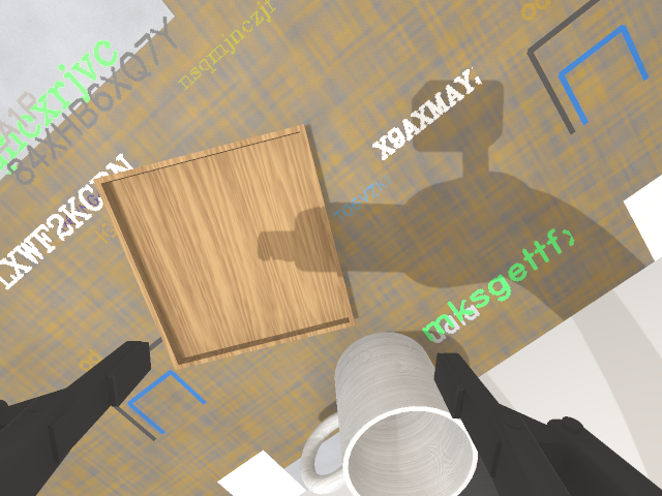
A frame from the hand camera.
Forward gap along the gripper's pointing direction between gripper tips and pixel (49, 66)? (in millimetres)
About 114 mm.
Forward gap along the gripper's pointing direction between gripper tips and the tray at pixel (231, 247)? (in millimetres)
About 118 mm.
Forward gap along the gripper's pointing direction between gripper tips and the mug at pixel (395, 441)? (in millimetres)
About 99 mm.
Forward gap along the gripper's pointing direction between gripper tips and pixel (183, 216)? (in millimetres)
About 116 mm.
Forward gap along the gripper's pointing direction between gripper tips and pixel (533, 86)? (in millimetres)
About 127 mm.
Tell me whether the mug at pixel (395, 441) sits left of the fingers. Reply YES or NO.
NO
